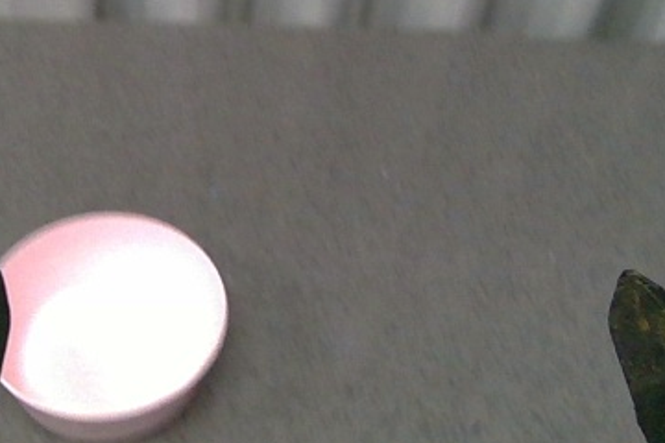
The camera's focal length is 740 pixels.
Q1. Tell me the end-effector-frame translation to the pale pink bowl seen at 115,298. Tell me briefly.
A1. Roughly 3.1 inches left, 9.2 inches down and 9.6 inches forward.

